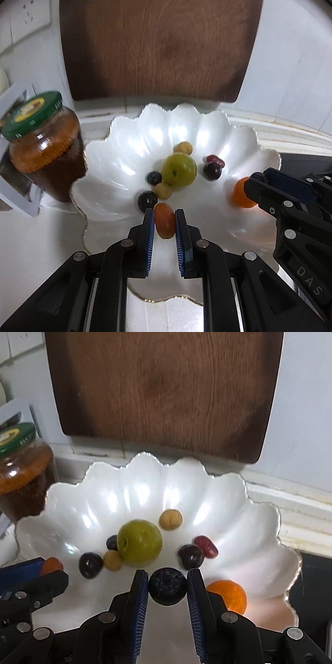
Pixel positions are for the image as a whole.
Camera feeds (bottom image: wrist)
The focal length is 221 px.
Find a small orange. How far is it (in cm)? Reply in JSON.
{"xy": [230, 595], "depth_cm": 17.5}
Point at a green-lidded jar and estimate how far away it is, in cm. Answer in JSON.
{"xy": [17, 474], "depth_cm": 20.3}
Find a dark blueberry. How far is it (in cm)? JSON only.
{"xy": [168, 586], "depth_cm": 11.5}
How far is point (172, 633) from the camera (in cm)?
19.1
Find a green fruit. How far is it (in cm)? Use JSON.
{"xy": [140, 542], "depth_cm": 21.5}
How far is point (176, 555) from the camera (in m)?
0.25
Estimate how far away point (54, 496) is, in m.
0.24
